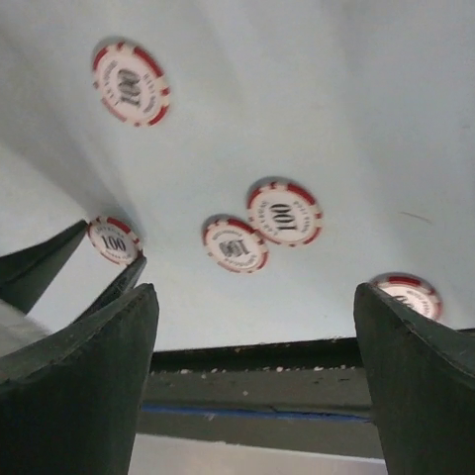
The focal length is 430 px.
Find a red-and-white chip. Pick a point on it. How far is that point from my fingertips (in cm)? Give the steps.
Where the fingertips would meet: pixel (253, 289), depth ~ 14.9 cm
Red-and-white chip: pixel (131, 83), depth ~ 20.0 cm
Ahead = object depth - fingertip depth = 20.0 - 14.9 = 5.1 cm
Right of the fingertips ~ -5.8 cm
Down from the fingertips ~ -9.1 cm
Distance = sqrt(ahead**2 + right**2 + down**2) = sqrt(5.1**2 + (-5.8)**2 + (-9.1)**2) = 11.9 cm
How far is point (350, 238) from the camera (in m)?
0.217
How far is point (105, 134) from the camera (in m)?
0.230
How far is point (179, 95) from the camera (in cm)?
19.8
